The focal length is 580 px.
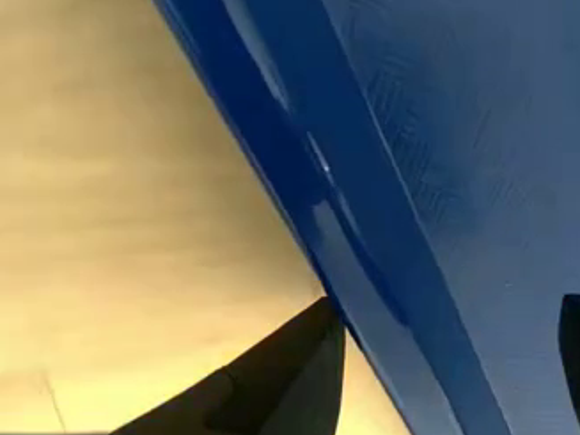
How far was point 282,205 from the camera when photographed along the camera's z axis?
0.104 m

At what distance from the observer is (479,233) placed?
0.113 m

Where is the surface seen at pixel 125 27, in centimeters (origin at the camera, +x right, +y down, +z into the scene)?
(-2.4, -2.8, 8.9)

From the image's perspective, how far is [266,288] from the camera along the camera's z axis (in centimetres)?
11.3

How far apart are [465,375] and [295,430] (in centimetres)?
7.1

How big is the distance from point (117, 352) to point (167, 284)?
0.68 inches

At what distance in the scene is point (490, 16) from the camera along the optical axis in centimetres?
9.4

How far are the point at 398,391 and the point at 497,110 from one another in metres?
0.067

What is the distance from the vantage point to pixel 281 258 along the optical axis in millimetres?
110

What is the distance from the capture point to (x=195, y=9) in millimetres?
88

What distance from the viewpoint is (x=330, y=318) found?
0.093m

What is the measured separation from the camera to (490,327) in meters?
0.125

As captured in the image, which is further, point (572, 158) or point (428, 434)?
point (428, 434)

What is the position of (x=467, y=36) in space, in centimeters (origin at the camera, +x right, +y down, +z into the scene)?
(3.1, -3.1, 9.5)

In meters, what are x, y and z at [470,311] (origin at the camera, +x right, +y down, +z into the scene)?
(0.040, 0.021, 0.122)

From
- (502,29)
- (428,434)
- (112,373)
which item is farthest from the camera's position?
(428,434)

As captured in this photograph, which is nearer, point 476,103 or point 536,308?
point 476,103

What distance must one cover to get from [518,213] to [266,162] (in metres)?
0.053

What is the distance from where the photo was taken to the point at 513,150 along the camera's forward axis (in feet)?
0.348

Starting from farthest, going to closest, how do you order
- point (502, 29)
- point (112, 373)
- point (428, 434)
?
point (428, 434) > point (112, 373) > point (502, 29)

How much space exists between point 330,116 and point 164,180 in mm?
30

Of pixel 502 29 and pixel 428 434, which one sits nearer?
pixel 502 29

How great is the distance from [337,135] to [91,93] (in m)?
0.039
